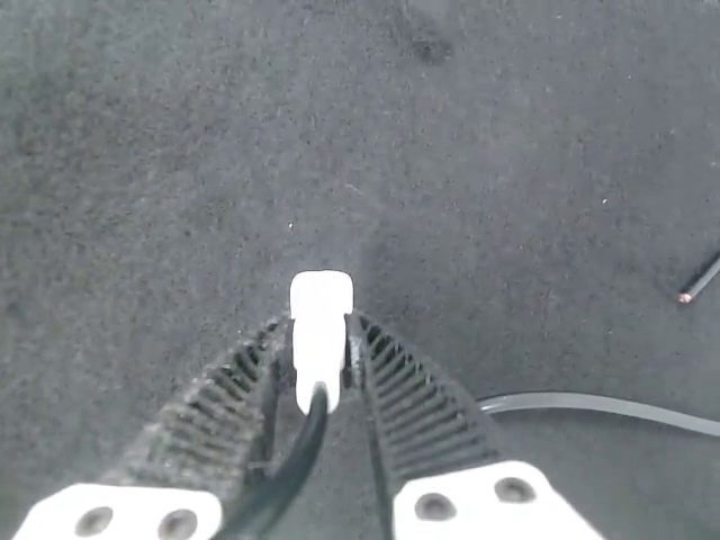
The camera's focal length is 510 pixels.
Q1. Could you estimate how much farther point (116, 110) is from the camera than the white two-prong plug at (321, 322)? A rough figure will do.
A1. 4 cm

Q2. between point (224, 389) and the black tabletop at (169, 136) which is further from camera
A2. the black tabletop at (169, 136)

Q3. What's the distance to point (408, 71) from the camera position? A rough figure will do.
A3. 17 cm

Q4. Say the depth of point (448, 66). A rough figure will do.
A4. 17 cm

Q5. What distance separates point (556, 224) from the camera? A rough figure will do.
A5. 18 cm

